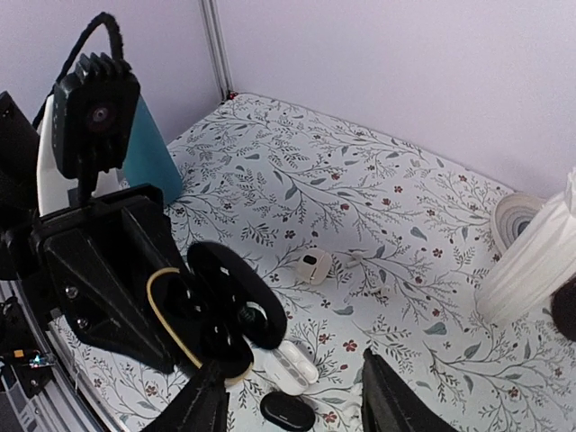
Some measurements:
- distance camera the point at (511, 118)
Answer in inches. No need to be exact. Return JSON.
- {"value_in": 17}
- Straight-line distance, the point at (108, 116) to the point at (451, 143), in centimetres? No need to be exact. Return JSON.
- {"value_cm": 60}
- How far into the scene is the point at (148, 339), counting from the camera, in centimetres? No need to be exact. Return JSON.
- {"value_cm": 10}
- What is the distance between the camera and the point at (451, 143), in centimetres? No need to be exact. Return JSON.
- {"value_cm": 55}
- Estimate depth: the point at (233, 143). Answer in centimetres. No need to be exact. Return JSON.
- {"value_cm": 65}
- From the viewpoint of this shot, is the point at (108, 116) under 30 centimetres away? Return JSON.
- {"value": true}
